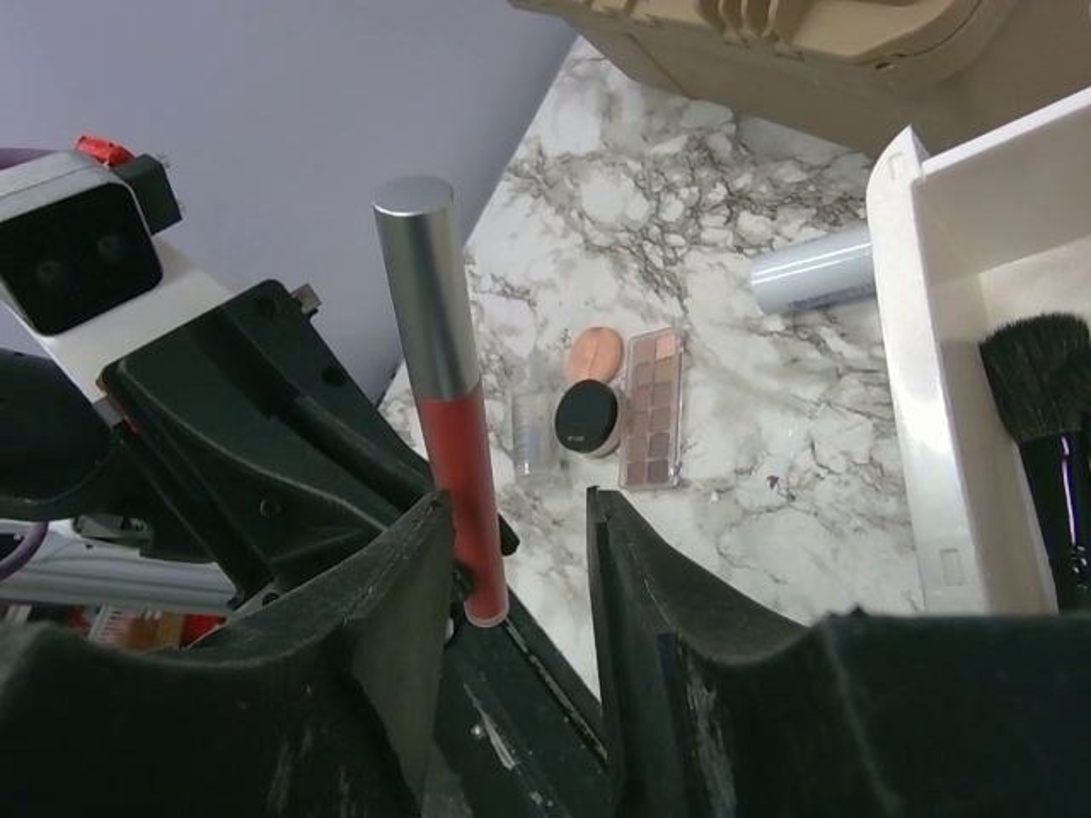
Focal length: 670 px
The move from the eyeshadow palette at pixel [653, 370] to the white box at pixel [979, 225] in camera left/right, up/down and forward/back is 5.6 cm to the right, 2.6 cm up and 33.3 cm back.
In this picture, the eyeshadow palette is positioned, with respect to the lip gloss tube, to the right.
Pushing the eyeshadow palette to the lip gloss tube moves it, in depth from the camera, closer
